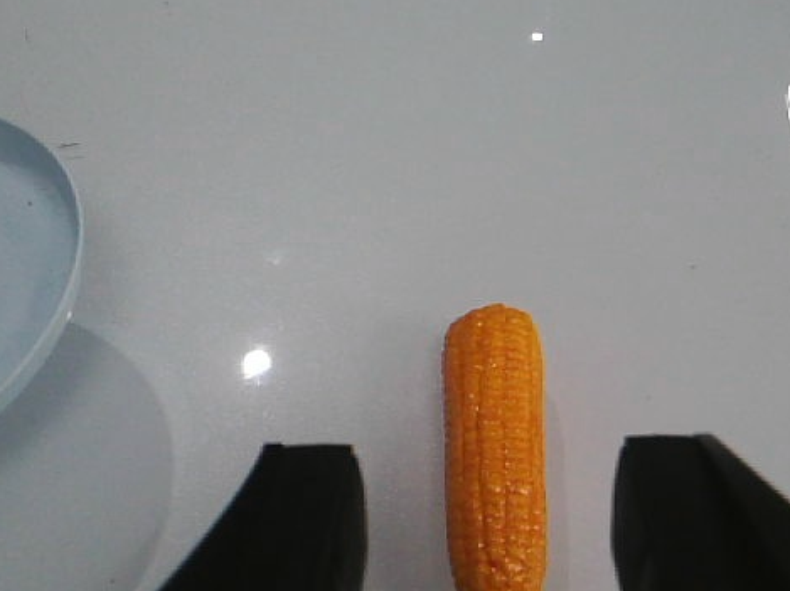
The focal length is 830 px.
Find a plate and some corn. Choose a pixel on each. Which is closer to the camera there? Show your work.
Plate: pixel (9, 199), depth ~ 43.5 cm
Corn: pixel (491, 364), depth ~ 34.2 cm
Comparison: 34.2 < 43.5
Closer: corn
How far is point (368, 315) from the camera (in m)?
0.407
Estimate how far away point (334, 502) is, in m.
0.099
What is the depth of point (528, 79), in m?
0.517
